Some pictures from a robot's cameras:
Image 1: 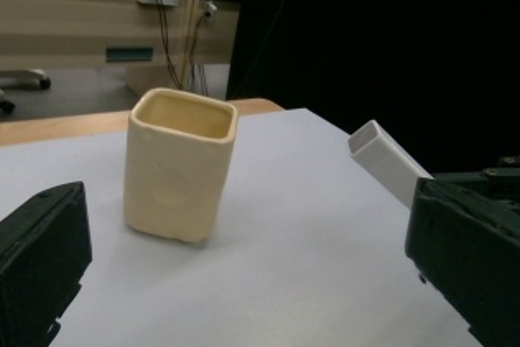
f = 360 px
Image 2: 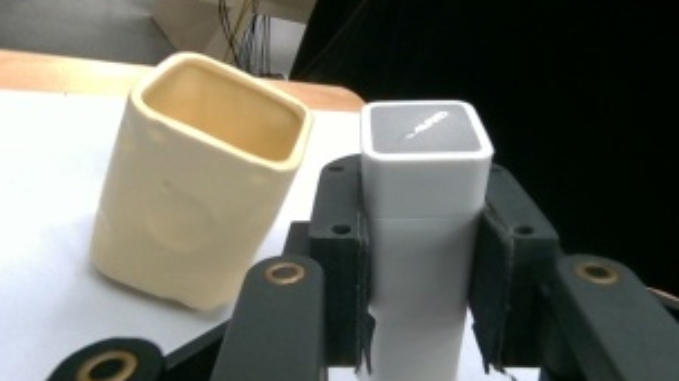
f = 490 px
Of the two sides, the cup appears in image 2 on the left.
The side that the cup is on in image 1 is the left.
